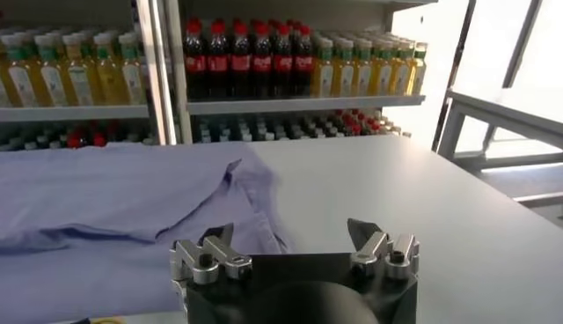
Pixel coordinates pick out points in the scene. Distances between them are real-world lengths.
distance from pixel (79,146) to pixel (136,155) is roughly 68.5 centimetres
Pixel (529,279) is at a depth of 23.7 centimetres.
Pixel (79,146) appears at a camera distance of 92.6 centimetres.
